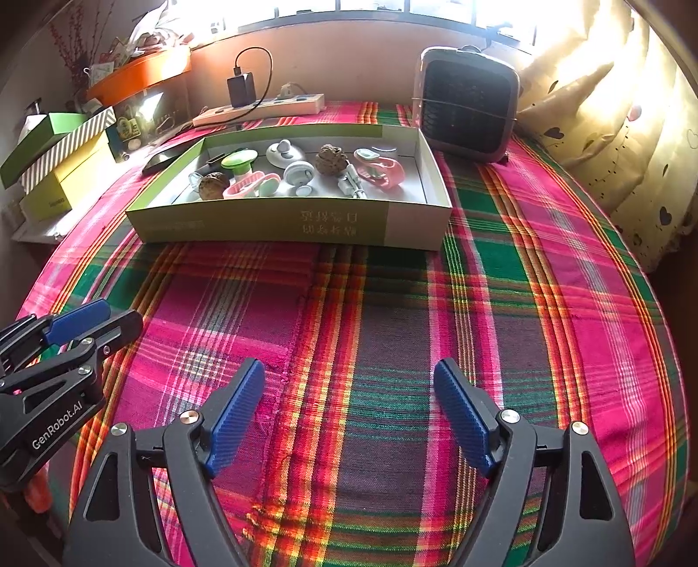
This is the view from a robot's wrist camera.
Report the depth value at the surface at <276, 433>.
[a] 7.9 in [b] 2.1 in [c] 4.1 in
[c] 4.1 in
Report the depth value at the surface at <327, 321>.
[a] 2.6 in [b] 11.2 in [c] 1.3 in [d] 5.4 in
[d] 5.4 in
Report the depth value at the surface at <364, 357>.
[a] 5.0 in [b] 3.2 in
[a] 5.0 in
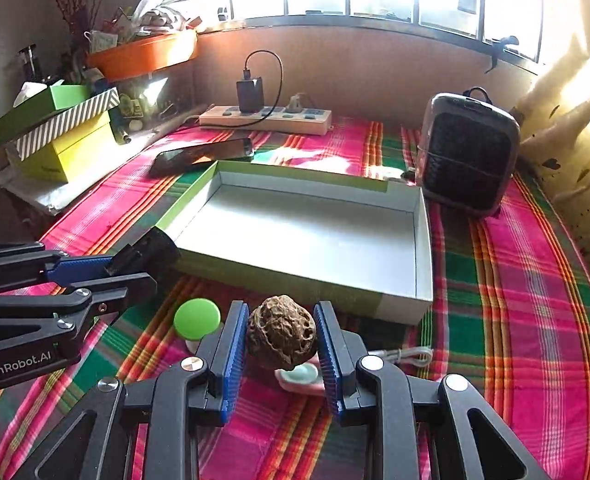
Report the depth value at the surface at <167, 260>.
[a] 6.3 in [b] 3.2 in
[a] 6.3 in
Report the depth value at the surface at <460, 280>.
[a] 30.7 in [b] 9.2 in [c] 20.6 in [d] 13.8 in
[b] 9.2 in
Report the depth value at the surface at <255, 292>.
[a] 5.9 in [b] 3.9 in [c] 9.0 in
[c] 9.0 in
